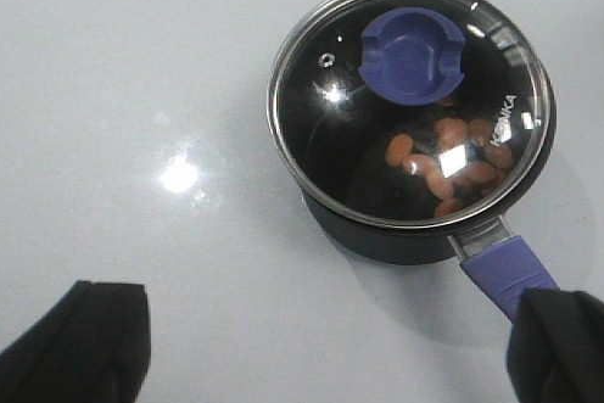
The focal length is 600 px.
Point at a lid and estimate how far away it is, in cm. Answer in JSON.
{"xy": [403, 63], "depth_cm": 32.5}
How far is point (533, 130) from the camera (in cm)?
35.8
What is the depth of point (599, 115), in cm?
45.9
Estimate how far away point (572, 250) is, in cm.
41.9
